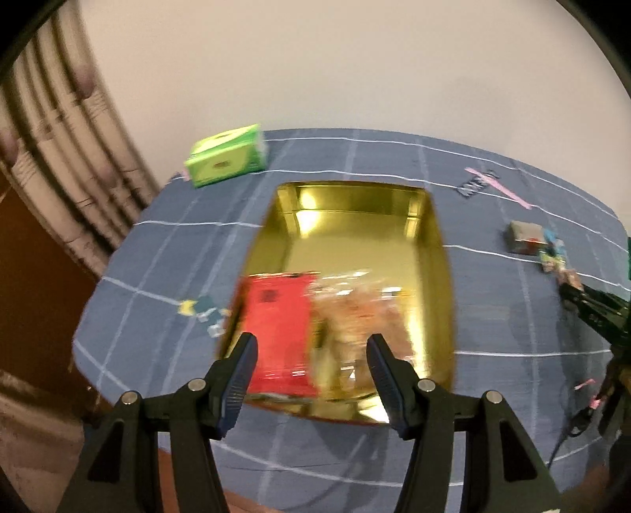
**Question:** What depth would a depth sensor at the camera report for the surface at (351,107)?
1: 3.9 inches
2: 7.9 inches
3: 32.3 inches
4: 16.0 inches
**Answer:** 4

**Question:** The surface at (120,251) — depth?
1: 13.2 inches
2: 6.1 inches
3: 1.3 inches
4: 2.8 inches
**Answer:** 1

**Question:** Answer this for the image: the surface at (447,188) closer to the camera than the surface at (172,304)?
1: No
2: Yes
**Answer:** 1

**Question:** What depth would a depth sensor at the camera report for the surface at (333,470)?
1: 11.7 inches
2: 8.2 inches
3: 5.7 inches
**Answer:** 3

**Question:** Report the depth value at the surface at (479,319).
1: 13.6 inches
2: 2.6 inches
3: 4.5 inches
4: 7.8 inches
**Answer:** 4

